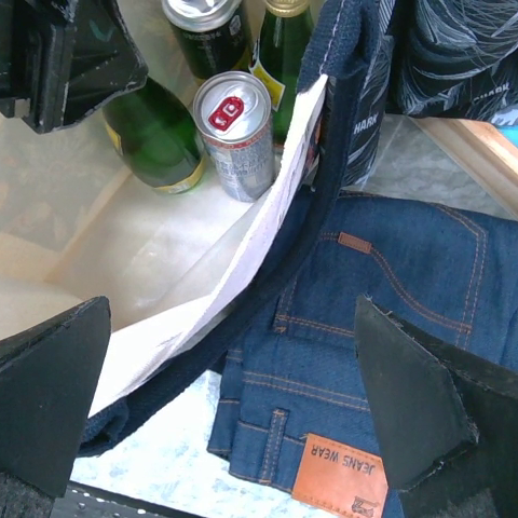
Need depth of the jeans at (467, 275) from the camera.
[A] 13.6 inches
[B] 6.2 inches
[A]
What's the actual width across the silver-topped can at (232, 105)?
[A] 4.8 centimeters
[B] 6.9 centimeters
[A]
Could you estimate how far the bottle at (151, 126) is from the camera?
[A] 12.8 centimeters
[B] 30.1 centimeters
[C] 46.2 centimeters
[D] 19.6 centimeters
[B]
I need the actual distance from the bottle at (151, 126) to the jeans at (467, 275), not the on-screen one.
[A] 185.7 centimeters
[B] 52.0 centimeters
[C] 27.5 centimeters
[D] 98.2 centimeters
[C]
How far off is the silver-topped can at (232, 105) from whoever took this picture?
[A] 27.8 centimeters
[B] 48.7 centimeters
[A]
